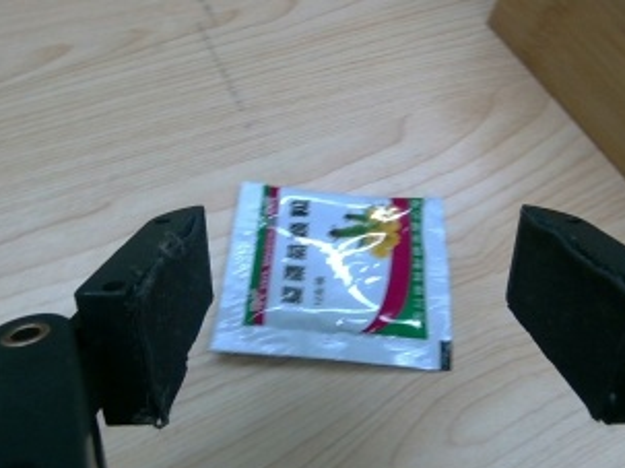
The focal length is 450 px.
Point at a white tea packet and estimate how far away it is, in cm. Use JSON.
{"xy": [337, 275], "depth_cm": 16.0}
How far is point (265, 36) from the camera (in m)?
0.225
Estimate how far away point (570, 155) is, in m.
0.207
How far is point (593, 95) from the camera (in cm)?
20.3
